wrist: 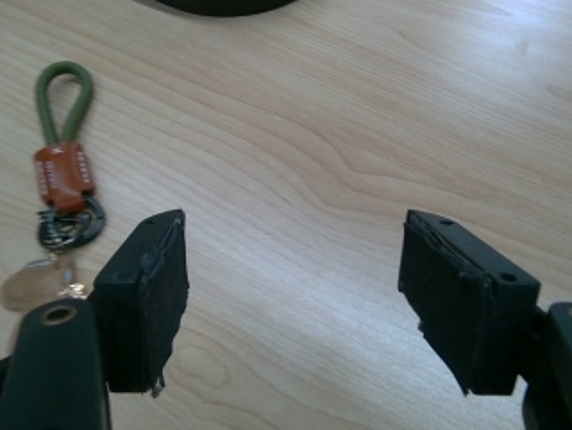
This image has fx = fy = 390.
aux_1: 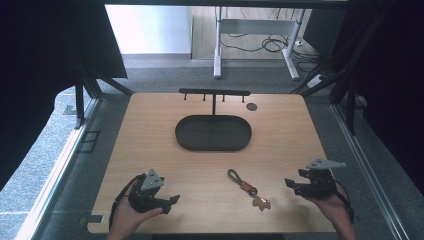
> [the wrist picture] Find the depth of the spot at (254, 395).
15.8 cm.
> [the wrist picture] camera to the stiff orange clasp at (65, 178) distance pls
18.8 cm.
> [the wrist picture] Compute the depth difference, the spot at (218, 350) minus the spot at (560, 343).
10.2 cm.
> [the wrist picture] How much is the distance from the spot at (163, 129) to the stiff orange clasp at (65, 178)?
5.8 cm.
